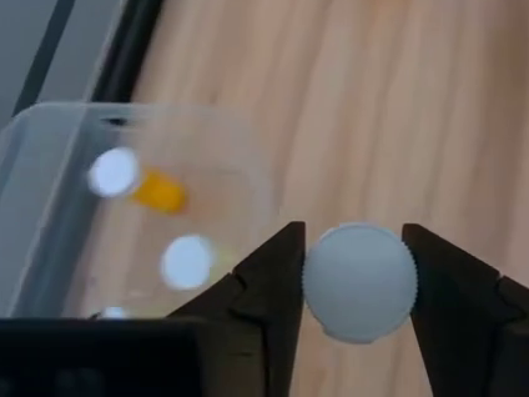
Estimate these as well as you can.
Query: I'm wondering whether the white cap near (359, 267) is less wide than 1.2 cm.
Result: Nope.
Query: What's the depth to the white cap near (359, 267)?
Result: ~8.8 cm.
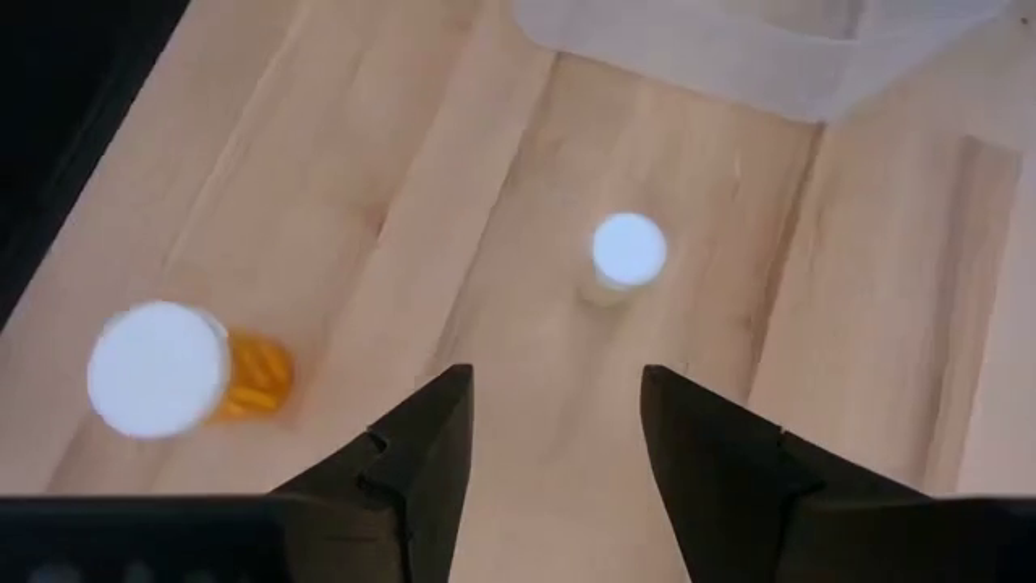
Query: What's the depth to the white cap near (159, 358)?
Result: ~17.6 cm.
